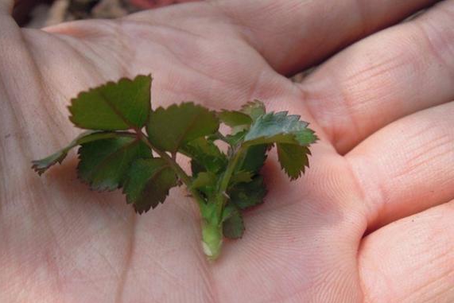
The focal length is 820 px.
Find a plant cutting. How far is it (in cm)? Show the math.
Pixel: (192, 135)
Opposite edges: (34, 161), (304, 171)
Size in pixels = √((304 - 34)² + (171 - 161)²) = 270 px
Actual size ≈ 5.0 cm
Depth = focal length · actual size / size in pixels = 820 · 5.0 / 270 = 15.2 cm
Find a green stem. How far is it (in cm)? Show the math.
Pixel: (174, 168)
Opposite edges: (139, 130), (204, 201)
Size in pixels = √((204 - 139)² + (201 - 130)²) = 96 px
Actual size ≈ 1.8 cm
Depth = focal length · actual size / size in pixels = 820 · 1.8 / 96 = 15.4 cm
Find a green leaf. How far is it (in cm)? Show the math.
Pixel: (65, 150)
Opposite edges: (32, 168), (114, 133)
Size in pixels = √((114 - 32)² + (168 - 133)²) = 89 px
Actual size ≈ 1.6 cm
Depth = focal length · actual size / size in pixels = 820 · 1.6 / 89 = 14.7 cm
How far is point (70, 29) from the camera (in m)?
0.19
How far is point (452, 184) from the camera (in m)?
0.18
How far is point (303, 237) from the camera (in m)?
0.16
